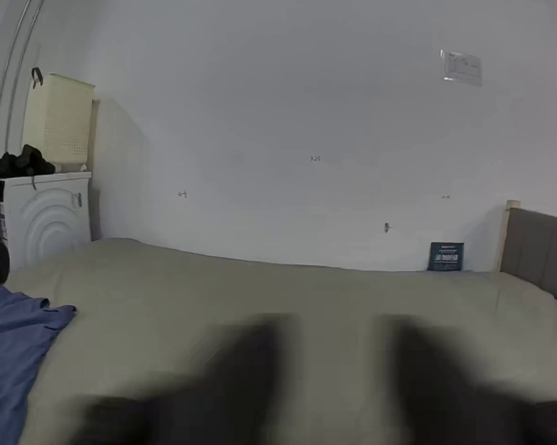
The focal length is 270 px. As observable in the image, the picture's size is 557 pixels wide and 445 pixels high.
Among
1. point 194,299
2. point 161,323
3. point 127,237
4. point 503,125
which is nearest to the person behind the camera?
point 161,323

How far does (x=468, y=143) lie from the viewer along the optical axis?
957mm

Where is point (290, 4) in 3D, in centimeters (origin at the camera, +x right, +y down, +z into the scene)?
(-0.1, -105.4, 102.6)

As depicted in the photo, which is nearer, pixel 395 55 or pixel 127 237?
pixel 395 55

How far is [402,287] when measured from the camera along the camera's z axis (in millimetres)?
892

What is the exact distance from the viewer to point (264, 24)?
1072 millimetres

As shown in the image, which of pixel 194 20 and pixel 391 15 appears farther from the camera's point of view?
pixel 194 20

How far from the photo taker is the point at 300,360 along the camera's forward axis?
52.8cm

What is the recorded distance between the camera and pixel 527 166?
0.891 metres

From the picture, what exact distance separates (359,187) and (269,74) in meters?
0.664

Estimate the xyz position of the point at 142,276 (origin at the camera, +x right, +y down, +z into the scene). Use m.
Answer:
(-0.504, 0.200, 0.914)

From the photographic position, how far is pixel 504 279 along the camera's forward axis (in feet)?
2.636

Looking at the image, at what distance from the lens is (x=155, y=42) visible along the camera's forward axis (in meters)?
1.208

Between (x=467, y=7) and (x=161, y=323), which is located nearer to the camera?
(x=161, y=323)

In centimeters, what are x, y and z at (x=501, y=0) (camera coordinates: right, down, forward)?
(112.8, -121.9, 73.1)

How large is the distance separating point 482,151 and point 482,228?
0.370 meters

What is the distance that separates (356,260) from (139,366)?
950 millimetres

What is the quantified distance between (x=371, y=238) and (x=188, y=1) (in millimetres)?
1620

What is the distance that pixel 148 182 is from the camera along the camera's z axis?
132.9 centimetres

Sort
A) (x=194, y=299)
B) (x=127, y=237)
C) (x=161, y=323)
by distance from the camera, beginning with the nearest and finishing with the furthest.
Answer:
(x=161, y=323) → (x=194, y=299) → (x=127, y=237)

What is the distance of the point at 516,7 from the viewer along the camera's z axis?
2.335 ft

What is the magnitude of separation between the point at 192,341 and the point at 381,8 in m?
1.488

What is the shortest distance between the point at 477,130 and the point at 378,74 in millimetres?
534
